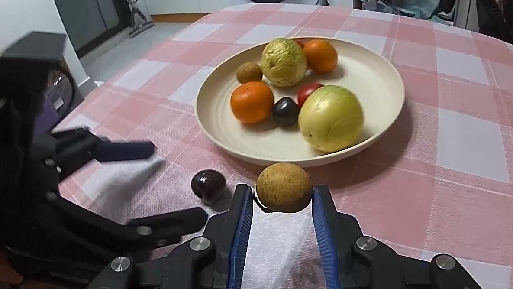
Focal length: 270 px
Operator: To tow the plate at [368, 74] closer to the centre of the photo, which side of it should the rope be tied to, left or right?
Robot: Left.
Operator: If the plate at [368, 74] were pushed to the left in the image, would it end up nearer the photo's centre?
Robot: Yes.
